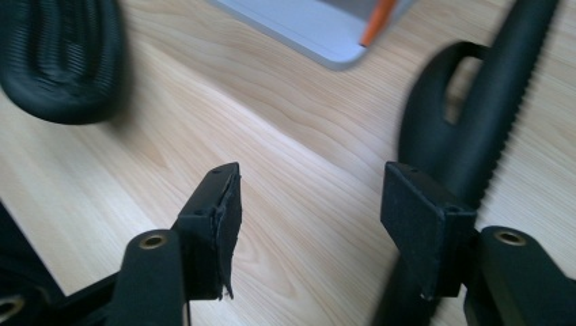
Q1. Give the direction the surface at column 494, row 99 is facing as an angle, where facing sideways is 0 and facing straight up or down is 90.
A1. 81 degrees.

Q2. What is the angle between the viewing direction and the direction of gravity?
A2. 24 degrees.

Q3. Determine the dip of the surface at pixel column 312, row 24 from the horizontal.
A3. 1 degree.

